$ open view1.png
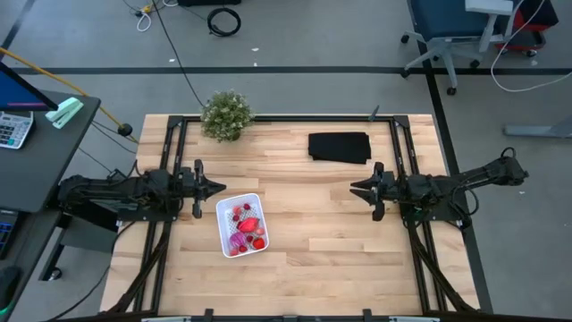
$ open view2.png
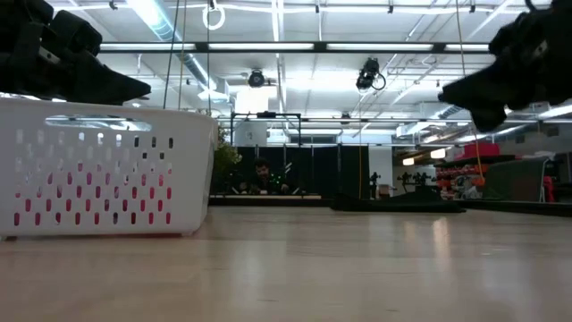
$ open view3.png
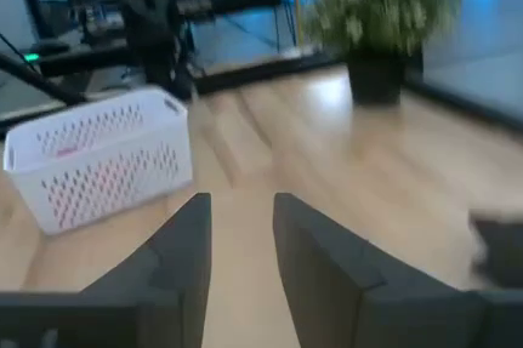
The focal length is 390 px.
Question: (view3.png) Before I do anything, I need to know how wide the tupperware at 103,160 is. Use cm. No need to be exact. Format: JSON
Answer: {"estimate_cm": 18}

